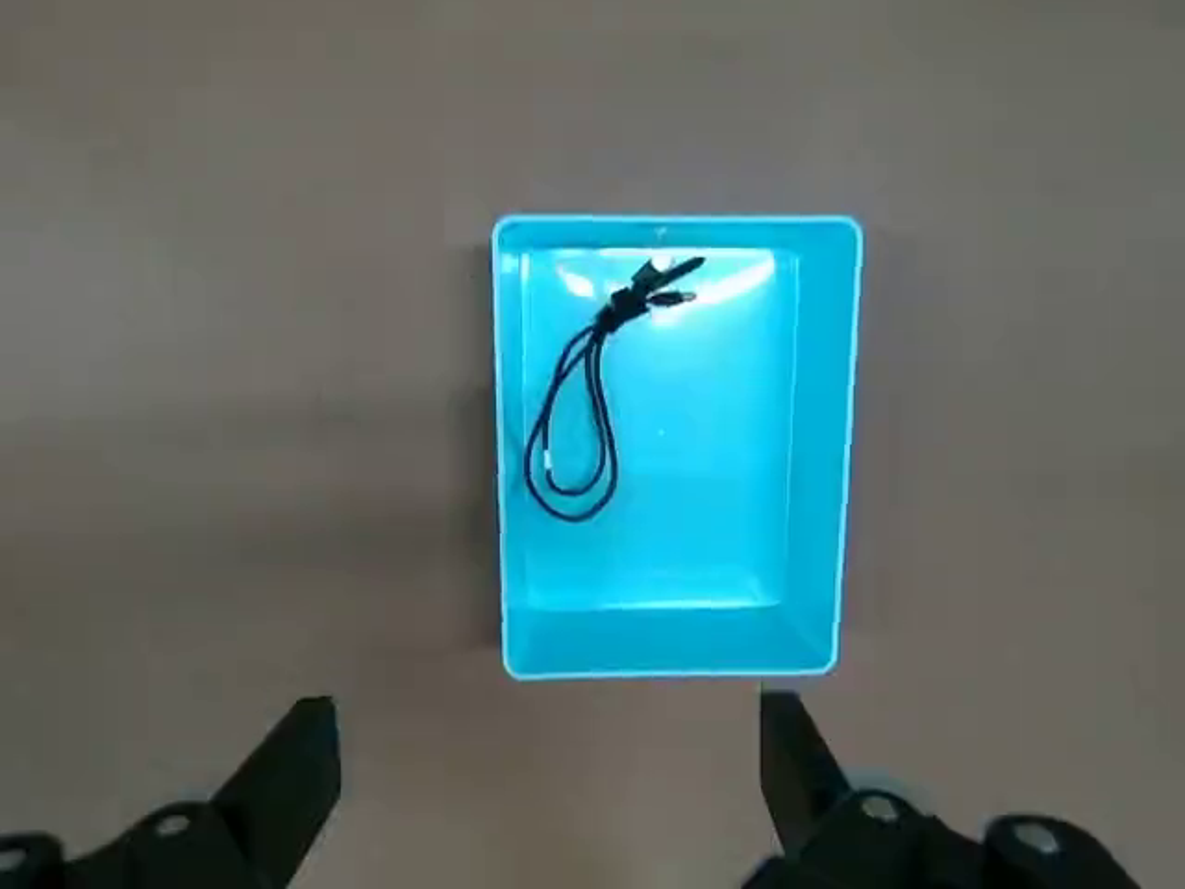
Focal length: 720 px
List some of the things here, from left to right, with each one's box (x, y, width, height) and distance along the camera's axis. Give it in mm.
1. blue plastic tray: [493, 215, 370, 465]; 598 mm
2. black cable: [524, 257, 180, 265]; 561 mm

